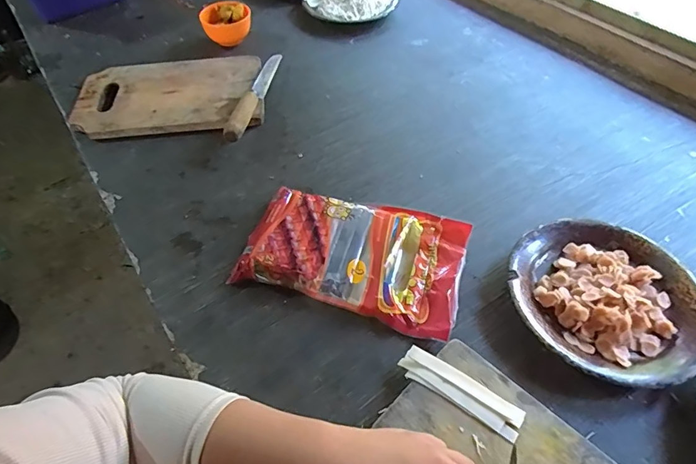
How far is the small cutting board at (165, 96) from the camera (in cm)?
68.8
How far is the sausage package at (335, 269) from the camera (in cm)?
48.6
